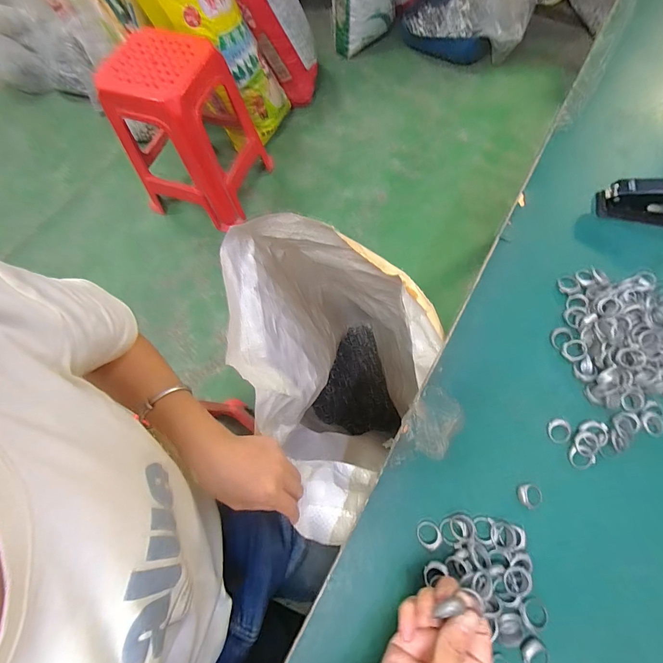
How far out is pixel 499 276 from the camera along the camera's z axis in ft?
1.388

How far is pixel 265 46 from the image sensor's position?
148.5 centimetres

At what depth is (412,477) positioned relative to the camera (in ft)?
1.128

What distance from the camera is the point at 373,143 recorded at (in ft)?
4.790

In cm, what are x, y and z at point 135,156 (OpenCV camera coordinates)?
(-69.6, -62.4, 123.6)

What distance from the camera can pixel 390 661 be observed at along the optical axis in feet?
0.812

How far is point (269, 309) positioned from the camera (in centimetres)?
52.7

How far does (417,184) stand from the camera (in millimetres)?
1428

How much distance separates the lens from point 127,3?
1.337 meters

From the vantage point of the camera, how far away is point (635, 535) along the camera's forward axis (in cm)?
32.1

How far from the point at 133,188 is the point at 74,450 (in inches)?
62.78

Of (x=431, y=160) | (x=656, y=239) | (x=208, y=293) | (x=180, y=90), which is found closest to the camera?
(x=656, y=239)

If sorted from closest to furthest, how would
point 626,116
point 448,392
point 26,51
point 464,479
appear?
point 464,479 < point 448,392 < point 626,116 < point 26,51

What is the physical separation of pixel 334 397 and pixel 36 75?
2.265m

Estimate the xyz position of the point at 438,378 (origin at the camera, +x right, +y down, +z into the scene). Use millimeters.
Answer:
(118, 52, 382)

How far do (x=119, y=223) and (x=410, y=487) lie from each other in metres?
1.697

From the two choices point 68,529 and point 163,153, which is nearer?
point 68,529

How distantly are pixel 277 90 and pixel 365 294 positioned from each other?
1.218m

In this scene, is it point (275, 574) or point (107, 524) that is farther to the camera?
point (275, 574)

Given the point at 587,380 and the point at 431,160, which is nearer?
the point at 587,380

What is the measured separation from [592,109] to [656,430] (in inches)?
18.64

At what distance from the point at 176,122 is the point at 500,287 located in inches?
41.77

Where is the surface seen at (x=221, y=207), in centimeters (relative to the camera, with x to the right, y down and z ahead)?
(-40.6, -45.8, 127.8)
